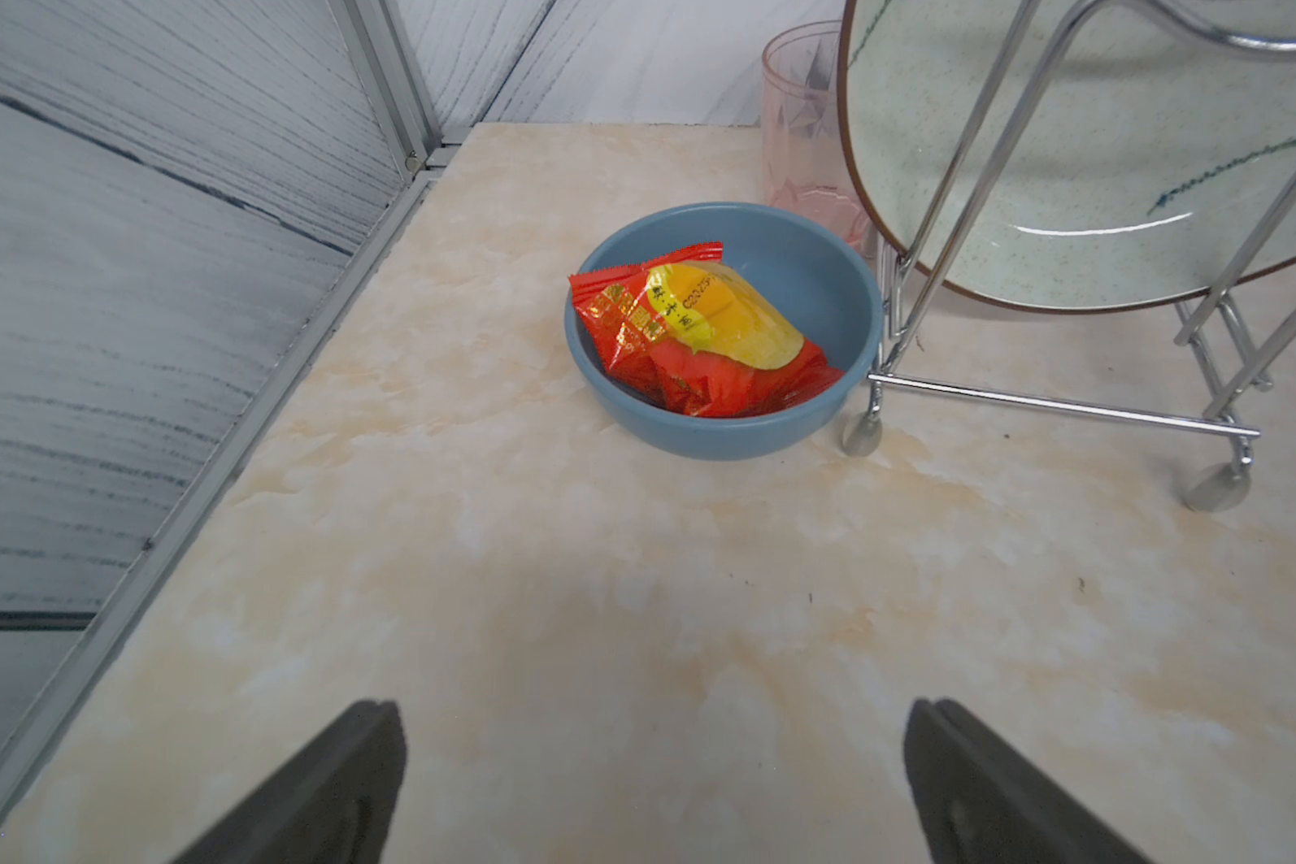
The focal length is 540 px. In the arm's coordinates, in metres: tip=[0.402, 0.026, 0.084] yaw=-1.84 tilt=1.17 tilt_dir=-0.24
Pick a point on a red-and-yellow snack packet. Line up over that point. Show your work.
Red-and-yellow snack packet: at (689, 337)
Spot straight below the gripper: (653, 783)
Offset right in the picture ≈ 0.016 m
Offset up in the picture ≈ 0.121 m
Picture right, in the arm's axes = (cos(yaw), sin(yaw)) = (cos(-1.84), sin(-1.84)) = (-0.266, -0.964)
Picture up, in the arm's axes = (-sin(yaw), cos(yaw)) = (0.964, -0.266)
Move = offset right * picture right + offset up * picture up = 0.016 * (-0.266, -0.964) + 0.121 * (0.964, -0.266) = (0.112, -0.048) m
Target = tip + move = (0.402, 0.026) + (0.112, -0.048) = (0.514, -0.022) m
Length of the move = sqrt(0.112^2 + (-0.048)^2) = 0.122 m
Already lined up (within 0.02 m)? 0.122 >= 0.02, so no
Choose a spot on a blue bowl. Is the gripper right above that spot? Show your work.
Blue bowl: at (725, 431)
Spot straight below the gripper: (653, 783)
Offset right in the picture ≈ 0.027 m
Offset up in the picture ≈ 0.084 m
Picture right, in the arm's axes = (cos(yaw), sin(yaw)) = (cos(-1.84), sin(-1.84)) = (-0.266, -0.964)
Picture up, in the arm's axes = (-sin(yaw), cos(yaw)) = (0.964, -0.266)
Move = offset right * picture right + offset up * picture up = 0.027 * (-0.266, -0.964) + 0.084 * (0.964, -0.266) = (0.074, -0.048) m
Target = tip + move = (0.402, 0.026) + (0.074, -0.048) = (0.476, -0.022) m
Length of the move = sqrt(0.074^2 + (-0.048)^2) = 0.088 m
Lined up (within 0.02 m)? 0.088 >= 0.02, so no
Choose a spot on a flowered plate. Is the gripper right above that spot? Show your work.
Flowered plate: at (1103, 167)
Spot straight below the gripper: (653, 783)
Offset right in the picture ≈ 0.154 m
Offset up in the picture ≈ 0.149 m
Picture right, in the arm's axes = (cos(yaw), sin(yaw)) = (cos(-1.84), sin(-1.84)) = (-0.266, -0.964)
Picture up, in the arm's axes = (-sin(yaw), cos(yaw)) = (0.964, -0.266)
Move = offset right * picture right + offset up * picture up = 0.154 * (-0.266, -0.964) + 0.149 * (0.964, -0.266) = (0.103, -0.188) m
Target = tip + move = (0.402, 0.026) + (0.103, -0.188) = (0.505, -0.162) m
Length of the move = sqrt(0.103^2 + (-0.188)^2) = 0.214 m
Lined up (within 0.02 m)? 0.214 >= 0.02, so no
